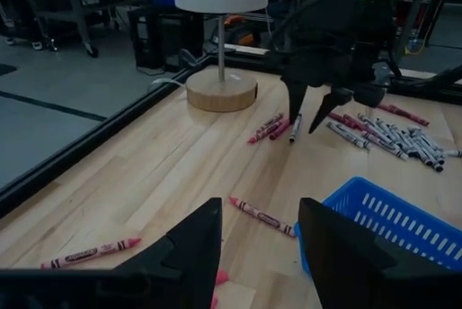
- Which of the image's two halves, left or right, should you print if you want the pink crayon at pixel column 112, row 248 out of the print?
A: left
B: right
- B
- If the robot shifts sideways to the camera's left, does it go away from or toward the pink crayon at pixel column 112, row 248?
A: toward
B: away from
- A
